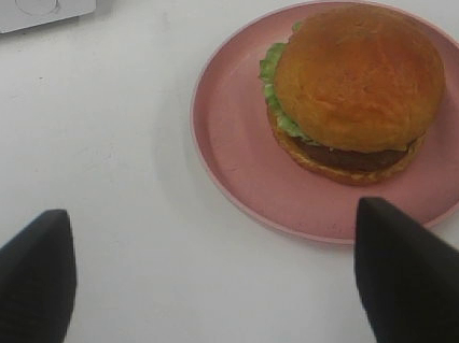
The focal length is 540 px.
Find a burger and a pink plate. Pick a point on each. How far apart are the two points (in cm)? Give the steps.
Burger: at (358, 90), depth ~ 31.0 cm
Pink plate: at (237, 154), depth ~ 40.5 cm
Difference in the image plane ~ 7.8 cm
Depth difference = 40.5 - 31.0 = 9.5 cm
Total distance = sqrt(difference in the image plane**2 + depth difference**2) = sqrt(7.8**2 + 9.5**2) = 12.3 cm
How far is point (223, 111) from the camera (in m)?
0.427
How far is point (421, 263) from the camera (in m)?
0.090
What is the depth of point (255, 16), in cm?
49.6
